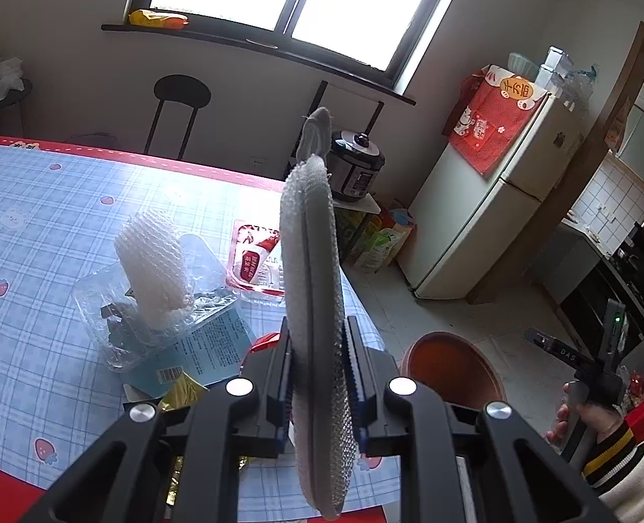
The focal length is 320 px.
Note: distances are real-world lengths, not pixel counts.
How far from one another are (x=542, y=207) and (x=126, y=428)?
2.039 meters

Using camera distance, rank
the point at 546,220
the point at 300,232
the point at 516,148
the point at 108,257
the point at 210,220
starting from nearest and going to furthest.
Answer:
the point at 300,232
the point at 108,257
the point at 210,220
the point at 516,148
the point at 546,220

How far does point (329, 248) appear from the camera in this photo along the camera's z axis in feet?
0.296

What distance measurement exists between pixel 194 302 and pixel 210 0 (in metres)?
1.401

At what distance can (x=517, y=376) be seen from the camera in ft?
5.463

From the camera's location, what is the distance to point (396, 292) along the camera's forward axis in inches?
71.02

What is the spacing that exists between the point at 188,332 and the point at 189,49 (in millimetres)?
1247

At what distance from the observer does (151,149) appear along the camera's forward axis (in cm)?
126.3

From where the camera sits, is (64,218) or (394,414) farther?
(64,218)

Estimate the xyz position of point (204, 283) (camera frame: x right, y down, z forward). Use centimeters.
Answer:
(-14.4, 2.8, 37.2)

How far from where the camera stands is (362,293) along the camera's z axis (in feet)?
5.500

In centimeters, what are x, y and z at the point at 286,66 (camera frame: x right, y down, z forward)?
(-15.9, -86.7, 121.3)

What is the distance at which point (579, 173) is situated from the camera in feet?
4.450

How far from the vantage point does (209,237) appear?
0.497 meters

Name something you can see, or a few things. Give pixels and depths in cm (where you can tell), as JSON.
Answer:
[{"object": "grey mesh insole", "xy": [313, 290]}, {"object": "teal card", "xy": [210, 347], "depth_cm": 33.7}, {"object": "clear plastic tray", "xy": [112, 331]}, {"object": "red-labelled packet", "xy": [254, 262], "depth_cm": 43.6}, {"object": "blue checked tablecloth", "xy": [10, 249]}, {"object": "black stool", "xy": [182, 91], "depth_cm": 99.2}]

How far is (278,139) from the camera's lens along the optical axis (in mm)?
1489

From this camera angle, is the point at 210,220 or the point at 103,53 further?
the point at 103,53

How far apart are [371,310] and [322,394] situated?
5.109 feet
